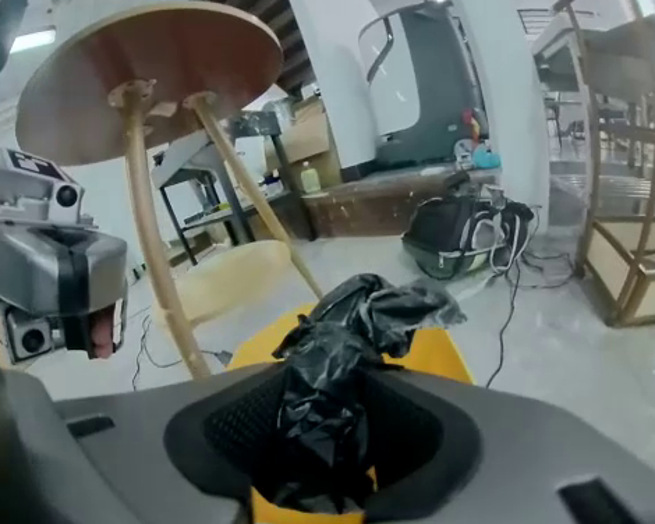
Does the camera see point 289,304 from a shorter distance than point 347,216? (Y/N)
Y
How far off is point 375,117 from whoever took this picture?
1289 millimeters
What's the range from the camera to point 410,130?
1128 millimeters
